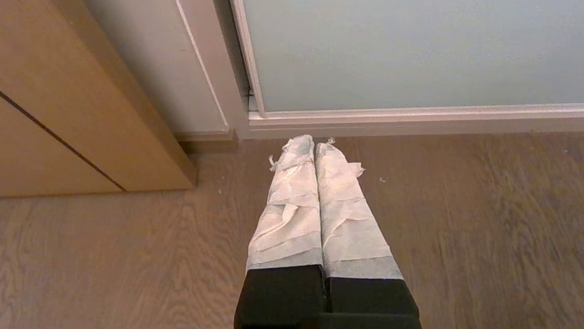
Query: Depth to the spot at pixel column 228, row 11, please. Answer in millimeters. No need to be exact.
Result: 527 millimetres
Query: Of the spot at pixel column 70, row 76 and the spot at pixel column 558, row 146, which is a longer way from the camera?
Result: The spot at pixel column 558, row 146
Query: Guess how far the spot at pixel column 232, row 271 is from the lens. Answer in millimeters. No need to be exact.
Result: 672 millimetres
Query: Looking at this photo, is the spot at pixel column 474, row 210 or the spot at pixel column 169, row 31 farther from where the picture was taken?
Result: The spot at pixel column 474, row 210
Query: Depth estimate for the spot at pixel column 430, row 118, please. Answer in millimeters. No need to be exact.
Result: 744 millimetres
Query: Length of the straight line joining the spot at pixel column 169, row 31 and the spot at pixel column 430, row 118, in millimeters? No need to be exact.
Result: 538 millimetres
